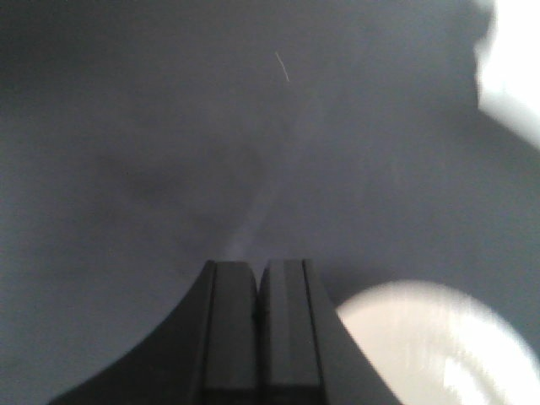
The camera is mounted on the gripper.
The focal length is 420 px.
depth check: the spot at pixel (507, 271) beyond the spot at pixel (15, 371)? (Y/N) -> Y.
How far away from the viewer does the spot at pixel (180, 311) sit? Tell me briefly. -> About 0.088m from the camera.
From where this photo was taken, how far away is the spot at pixel (342, 213)? Tell me briefly. -> Depth: 0.371m.
Camera distance of the spot at pixel (175, 325)? Tell me briefly. -> That's 0.084m.
How far into the scene is the spot at pixel (39, 229), counting from the camera? Tell me briefly. -> I'd say 0.287m.
How distant is the spot at pixel (507, 271) from the spot at pixel (175, 325)? Tell me briefly. -> My estimate is 0.420m.
